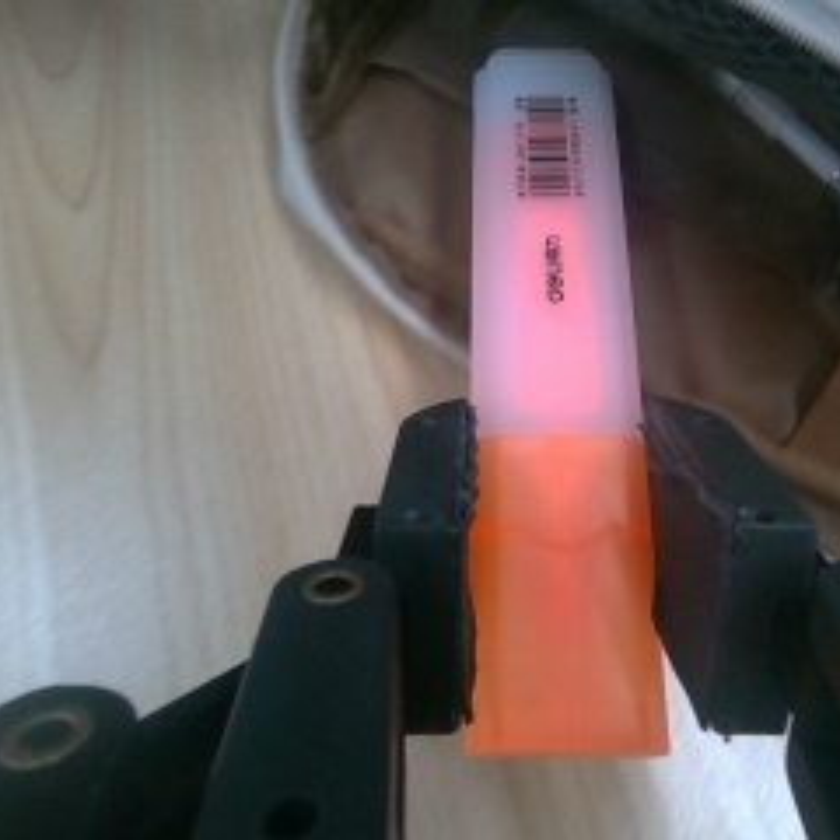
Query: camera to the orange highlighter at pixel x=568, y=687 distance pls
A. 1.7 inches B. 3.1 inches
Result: B
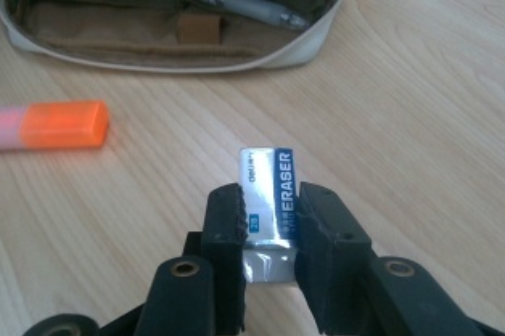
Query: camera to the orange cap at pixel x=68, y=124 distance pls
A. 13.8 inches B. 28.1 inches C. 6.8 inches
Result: C
